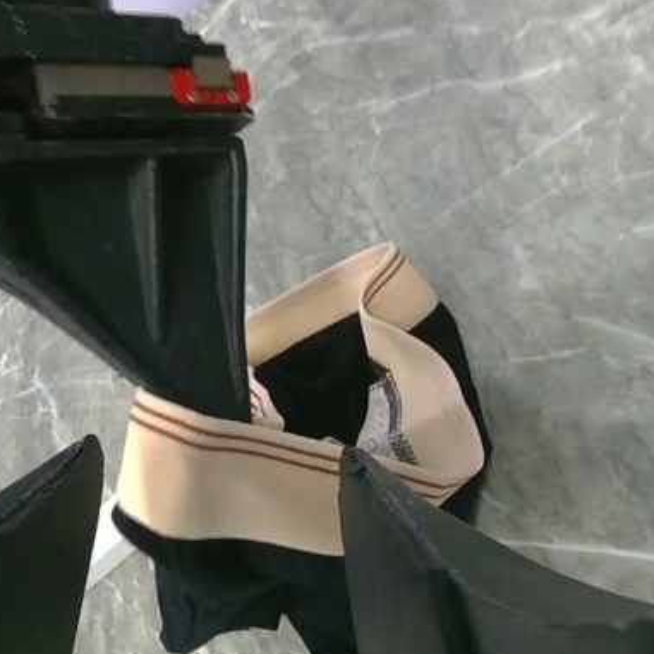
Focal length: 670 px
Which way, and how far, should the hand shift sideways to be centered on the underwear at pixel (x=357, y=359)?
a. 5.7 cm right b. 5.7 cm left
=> a.
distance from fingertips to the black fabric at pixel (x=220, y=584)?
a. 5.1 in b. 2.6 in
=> b.
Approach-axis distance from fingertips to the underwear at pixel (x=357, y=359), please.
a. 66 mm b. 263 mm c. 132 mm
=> c.
